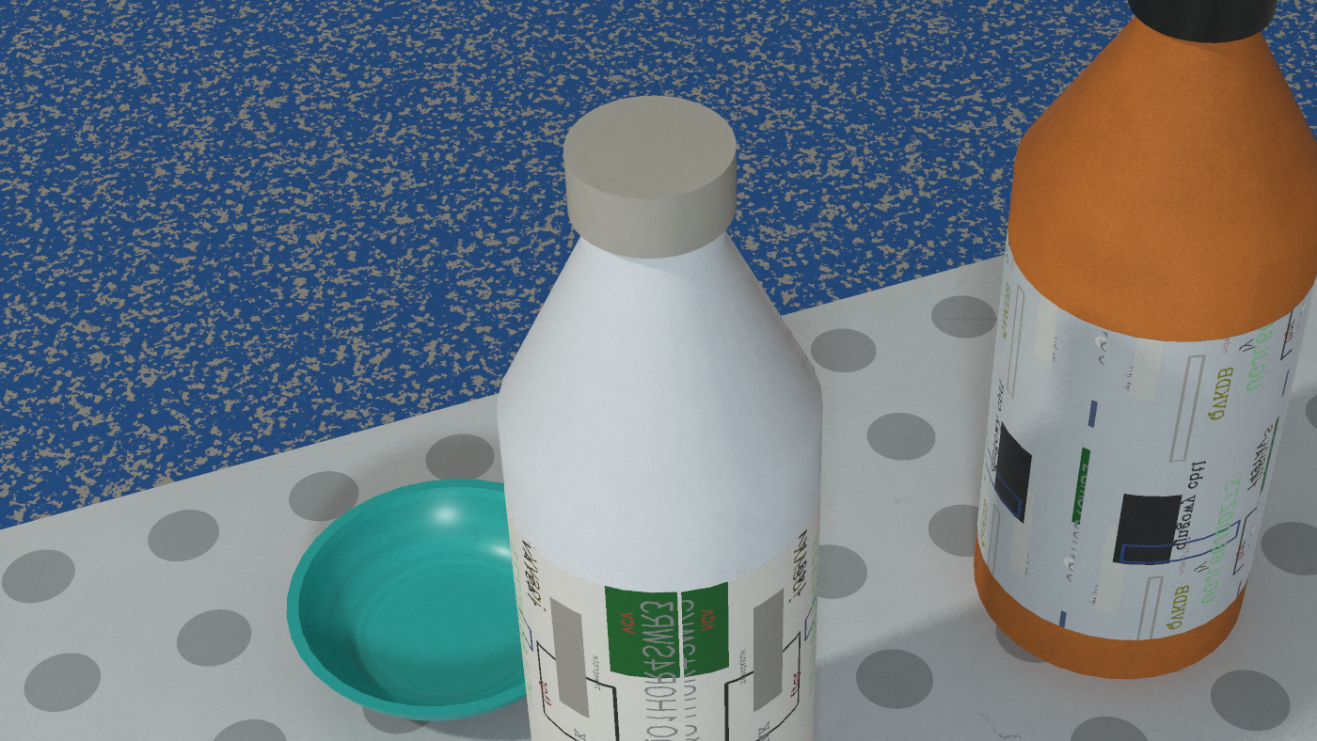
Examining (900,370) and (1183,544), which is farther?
(900,370)

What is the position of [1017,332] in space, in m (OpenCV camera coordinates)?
(0.082, -0.009, 0.495)

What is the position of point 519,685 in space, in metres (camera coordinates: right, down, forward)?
(-0.033, 0.075, 0.522)

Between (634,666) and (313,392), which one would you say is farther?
(313,392)

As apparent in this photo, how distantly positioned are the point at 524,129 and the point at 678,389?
71.76 inches

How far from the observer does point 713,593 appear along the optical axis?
1.348 ft

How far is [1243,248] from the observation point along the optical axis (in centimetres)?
45.4

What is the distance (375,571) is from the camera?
567mm

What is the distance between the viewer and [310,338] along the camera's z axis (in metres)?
1.962

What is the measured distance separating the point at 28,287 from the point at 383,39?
0.495m

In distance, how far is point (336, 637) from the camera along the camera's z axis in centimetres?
54.9

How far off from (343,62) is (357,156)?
168 mm

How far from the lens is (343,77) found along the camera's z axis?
7.431 ft

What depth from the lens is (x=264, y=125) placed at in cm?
220.6

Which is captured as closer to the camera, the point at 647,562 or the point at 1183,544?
the point at 647,562

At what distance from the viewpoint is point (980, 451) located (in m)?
0.603

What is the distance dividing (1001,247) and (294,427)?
672 mm
